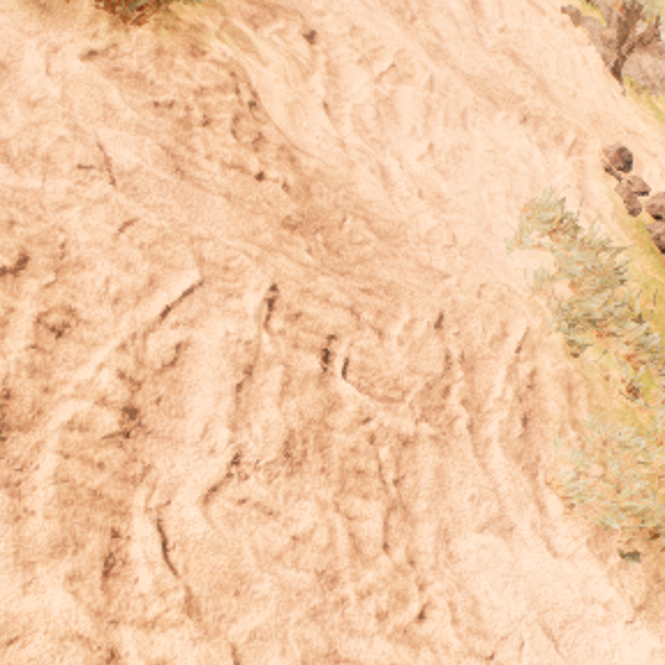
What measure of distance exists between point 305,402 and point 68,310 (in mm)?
634

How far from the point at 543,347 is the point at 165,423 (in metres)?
1.69

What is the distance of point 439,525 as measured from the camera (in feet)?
6.44

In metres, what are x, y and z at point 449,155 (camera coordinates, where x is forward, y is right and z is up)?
(3.30, 0.46, 0.70)

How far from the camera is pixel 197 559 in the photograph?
145 cm

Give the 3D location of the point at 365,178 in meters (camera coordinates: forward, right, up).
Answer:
(2.78, 0.10, 0.52)

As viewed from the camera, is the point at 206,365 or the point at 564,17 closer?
the point at 206,365

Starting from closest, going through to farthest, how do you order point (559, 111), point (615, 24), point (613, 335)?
point (613, 335), point (559, 111), point (615, 24)

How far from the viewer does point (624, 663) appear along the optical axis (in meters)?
2.07

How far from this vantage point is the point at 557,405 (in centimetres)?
265

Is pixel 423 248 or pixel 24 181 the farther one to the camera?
pixel 423 248

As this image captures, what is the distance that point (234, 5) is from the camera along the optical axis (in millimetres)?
2973

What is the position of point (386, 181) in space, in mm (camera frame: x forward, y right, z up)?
(2904, 181, 536)

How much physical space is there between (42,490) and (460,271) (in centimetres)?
183

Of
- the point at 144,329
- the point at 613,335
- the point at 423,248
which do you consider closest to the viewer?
the point at 144,329

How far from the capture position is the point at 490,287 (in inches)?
112

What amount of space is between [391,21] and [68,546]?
3224 millimetres

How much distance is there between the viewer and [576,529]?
2280mm

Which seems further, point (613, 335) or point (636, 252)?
point (636, 252)

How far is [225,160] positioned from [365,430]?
38.0 inches

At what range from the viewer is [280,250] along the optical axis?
7.32 ft

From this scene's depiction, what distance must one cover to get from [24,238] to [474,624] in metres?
1.41

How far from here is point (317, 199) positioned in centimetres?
251
